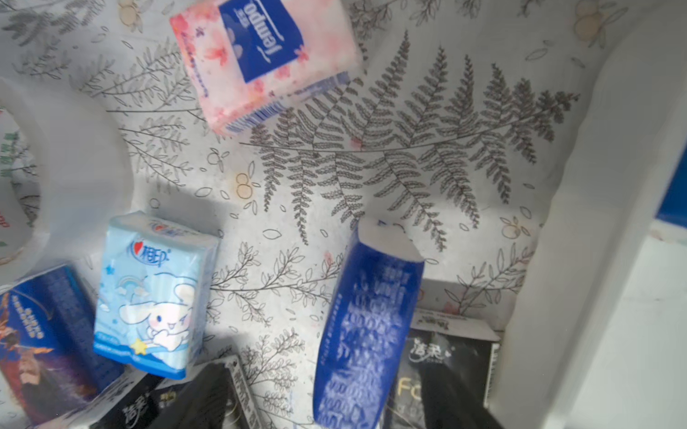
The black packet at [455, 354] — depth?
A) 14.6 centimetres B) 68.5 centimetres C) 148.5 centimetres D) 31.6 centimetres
A
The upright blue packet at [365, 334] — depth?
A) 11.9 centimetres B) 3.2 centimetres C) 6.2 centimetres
A
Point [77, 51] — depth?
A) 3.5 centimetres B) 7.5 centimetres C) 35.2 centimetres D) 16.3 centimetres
D
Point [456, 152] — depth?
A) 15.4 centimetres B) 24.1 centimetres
A
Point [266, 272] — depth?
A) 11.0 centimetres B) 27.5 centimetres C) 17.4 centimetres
C
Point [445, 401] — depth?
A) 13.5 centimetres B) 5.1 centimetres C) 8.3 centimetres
C
